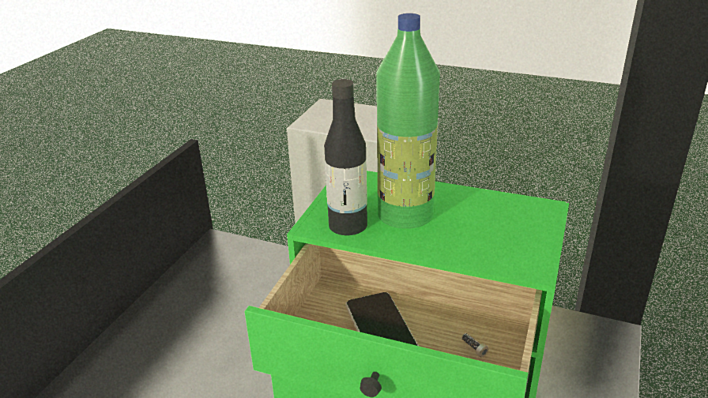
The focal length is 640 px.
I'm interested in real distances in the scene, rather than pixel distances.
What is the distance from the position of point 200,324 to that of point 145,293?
7.05 inches

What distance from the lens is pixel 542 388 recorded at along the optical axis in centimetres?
119.2

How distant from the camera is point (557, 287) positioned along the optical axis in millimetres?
2728

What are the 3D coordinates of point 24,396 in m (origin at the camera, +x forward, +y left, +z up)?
(1.180, 0.604, -0.361)

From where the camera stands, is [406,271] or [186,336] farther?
[186,336]

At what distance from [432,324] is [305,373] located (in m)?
0.216

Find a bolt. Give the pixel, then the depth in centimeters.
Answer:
(476, 345), 91.5 centimeters

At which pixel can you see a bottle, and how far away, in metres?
[407, 129], 0.892 metres

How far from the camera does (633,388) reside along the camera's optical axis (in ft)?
3.893

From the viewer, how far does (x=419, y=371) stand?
2.591 ft

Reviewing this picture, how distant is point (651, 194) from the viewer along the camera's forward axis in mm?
1559

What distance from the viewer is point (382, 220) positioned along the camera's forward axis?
99.7 cm

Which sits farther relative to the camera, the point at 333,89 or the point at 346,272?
the point at 346,272

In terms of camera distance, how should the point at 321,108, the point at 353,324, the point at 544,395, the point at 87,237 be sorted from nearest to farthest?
the point at 353,324 < the point at 544,395 < the point at 87,237 < the point at 321,108

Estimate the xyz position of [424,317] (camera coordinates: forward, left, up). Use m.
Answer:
(0.987, -0.108, -0.181)

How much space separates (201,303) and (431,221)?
0.656m

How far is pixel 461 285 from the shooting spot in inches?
38.74

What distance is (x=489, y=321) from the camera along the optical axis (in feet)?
3.197

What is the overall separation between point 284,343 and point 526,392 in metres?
0.416
